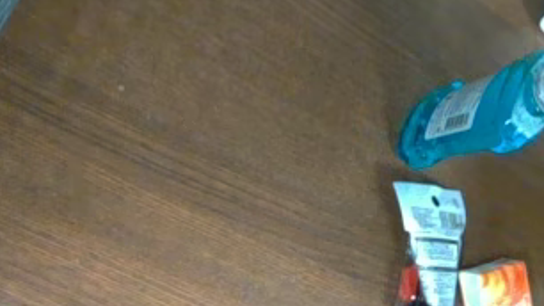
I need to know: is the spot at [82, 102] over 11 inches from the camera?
yes
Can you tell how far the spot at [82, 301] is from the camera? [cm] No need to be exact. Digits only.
38
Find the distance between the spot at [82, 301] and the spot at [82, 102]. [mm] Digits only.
130
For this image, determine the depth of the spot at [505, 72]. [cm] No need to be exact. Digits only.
36
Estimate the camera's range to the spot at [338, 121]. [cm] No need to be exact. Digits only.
45
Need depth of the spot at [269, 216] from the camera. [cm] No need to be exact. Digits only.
42
